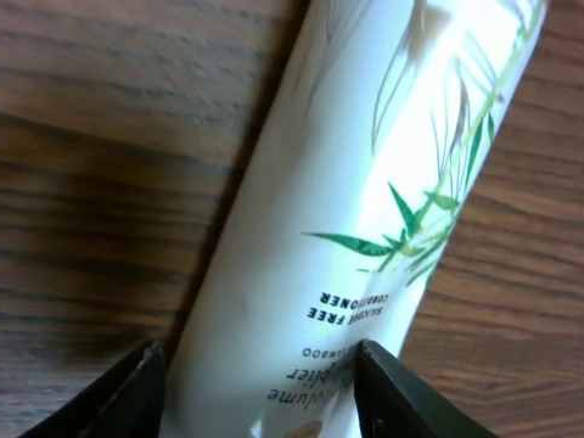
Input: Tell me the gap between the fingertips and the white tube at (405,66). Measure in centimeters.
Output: 7.2 cm, roughly.
